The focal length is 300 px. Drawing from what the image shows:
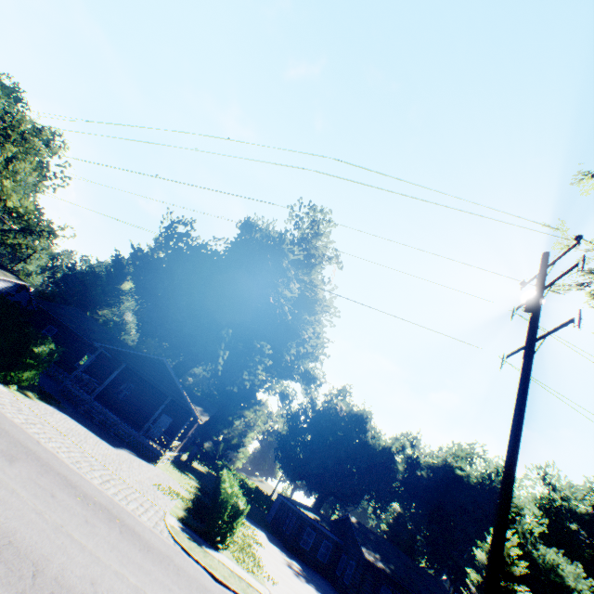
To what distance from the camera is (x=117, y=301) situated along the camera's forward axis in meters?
46.8

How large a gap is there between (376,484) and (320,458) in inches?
392

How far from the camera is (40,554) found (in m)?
6.30

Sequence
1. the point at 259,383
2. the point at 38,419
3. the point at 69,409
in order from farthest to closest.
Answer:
the point at 259,383
the point at 69,409
the point at 38,419

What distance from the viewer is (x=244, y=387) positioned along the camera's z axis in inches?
1555

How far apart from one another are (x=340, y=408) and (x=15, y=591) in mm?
55750

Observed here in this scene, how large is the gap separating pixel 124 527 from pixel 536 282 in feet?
47.9

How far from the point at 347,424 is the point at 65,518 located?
5009cm

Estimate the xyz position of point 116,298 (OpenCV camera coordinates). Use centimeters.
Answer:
(-2807, 22, 4619)

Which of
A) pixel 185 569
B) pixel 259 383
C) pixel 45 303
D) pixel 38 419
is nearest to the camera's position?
pixel 185 569

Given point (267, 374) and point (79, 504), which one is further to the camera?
point (267, 374)

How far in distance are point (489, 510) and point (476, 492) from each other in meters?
2.27

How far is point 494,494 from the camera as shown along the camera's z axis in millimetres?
34344

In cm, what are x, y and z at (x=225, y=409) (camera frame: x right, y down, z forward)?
(-876, 1392, 3666)

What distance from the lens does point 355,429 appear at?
2020 inches

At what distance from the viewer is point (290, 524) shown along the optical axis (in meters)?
31.5

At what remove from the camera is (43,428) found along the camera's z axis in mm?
13484

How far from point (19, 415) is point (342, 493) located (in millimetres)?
51650

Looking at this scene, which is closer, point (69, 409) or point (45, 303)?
point (69, 409)

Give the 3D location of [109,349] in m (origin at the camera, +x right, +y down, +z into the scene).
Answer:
(-16.43, 4.61, 26.09)

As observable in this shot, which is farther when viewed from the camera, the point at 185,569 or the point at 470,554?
the point at 470,554

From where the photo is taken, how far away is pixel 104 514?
993cm

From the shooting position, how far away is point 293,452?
5281cm
